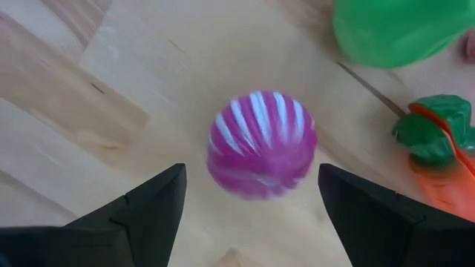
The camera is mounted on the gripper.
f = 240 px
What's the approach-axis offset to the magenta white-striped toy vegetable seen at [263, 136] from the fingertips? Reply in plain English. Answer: The magenta white-striped toy vegetable seen at [263, 136] lies ahead of the gripper tips, along the gripper axis, by 0.5 in.
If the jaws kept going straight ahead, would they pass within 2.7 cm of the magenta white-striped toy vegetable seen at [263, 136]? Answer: Yes
